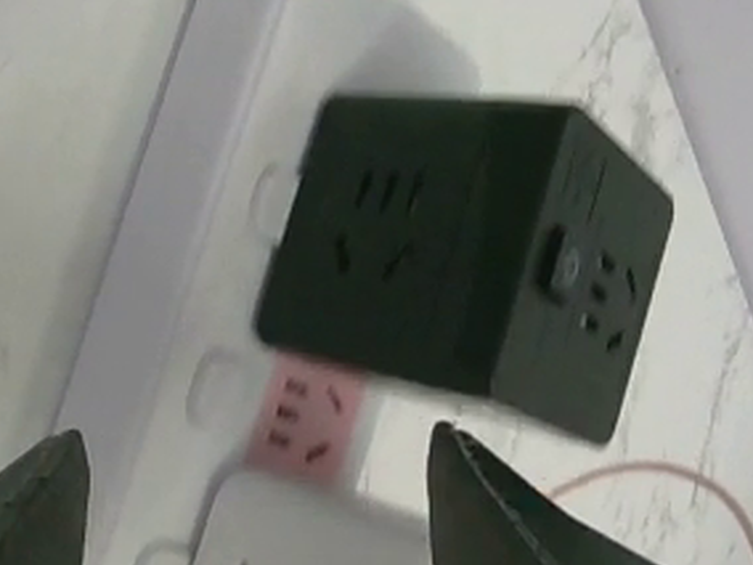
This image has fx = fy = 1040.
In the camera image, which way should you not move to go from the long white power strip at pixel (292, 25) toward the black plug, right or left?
left
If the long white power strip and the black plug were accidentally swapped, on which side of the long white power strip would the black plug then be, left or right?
left
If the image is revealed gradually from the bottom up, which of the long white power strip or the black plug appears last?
the long white power strip
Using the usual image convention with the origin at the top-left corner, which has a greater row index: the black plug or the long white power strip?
the black plug
